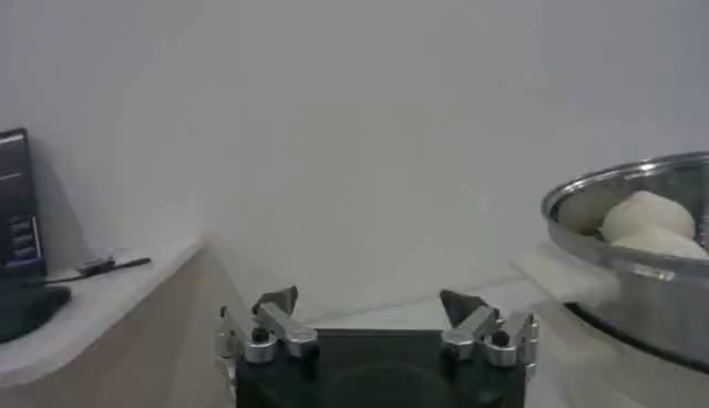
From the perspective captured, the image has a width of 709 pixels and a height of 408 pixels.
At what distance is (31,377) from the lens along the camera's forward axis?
1.047 ft

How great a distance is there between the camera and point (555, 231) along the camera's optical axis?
0.314 meters

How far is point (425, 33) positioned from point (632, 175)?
35.4cm

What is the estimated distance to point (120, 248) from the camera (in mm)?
674

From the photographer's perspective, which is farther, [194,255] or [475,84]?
[194,255]

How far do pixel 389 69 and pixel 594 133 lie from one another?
0.362 meters

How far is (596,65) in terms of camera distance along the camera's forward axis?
22.96 inches

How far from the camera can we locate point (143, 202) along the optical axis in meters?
0.653

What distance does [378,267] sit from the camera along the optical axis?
2.217 feet

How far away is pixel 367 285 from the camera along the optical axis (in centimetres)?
68.4

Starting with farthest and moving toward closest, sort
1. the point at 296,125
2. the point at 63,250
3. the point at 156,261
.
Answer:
1. the point at 63,250
2. the point at 296,125
3. the point at 156,261

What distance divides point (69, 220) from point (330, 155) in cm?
49.3

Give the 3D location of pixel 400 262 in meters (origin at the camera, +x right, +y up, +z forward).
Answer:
(0.089, -0.106, 0.672)

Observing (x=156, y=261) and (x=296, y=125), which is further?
(x=296, y=125)

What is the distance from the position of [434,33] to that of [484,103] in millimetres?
139

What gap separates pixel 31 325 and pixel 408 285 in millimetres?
535

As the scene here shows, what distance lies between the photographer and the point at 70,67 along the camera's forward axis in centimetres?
60.0

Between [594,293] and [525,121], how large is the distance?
1.377ft

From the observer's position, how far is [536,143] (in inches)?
24.33

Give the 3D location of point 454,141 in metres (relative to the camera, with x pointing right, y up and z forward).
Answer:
(0.175, 0.107, 0.620)

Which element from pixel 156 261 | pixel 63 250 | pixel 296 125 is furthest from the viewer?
pixel 63 250

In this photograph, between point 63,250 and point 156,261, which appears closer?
point 156,261

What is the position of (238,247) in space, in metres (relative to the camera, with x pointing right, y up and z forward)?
(-0.209, -0.080, 0.672)
